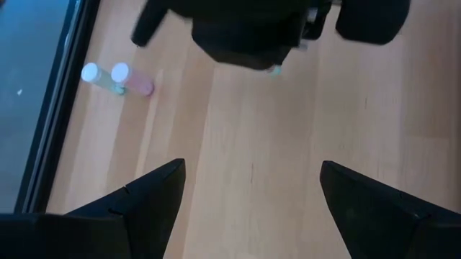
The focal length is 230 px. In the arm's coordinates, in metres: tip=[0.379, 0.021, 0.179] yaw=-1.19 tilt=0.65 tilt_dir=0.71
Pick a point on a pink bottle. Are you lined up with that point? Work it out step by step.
Pink bottle: pixel (125, 75)
Spot straight below the gripper: (278, 185)
Offset right in the picture ≈ -0.181 m
Offset up in the picture ≈ 0.135 m
Picture right, in the arm's axes = (cos(yaw), sin(yaw)) = (cos(-1.19), sin(-1.19)) = (0.372, -0.928)
Picture up, in the arm's axes = (-sin(yaw), cos(yaw)) = (0.928, 0.372)
Move = offset right × picture right + offset up × picture up = -0.181 × (0.372, -0.928) + 0.135 × (0.928, 0.372) = (0.058, 0.218) m
Target = tip + move = (0.379, 0.021) + (0.058, 0.218) = (0.437, 0.239) m
Distance to move = √(0.058² + 0.218²) = 0.226 m
Lined up (within 0.02 m)? 0.226 ≥ 0.02, so no
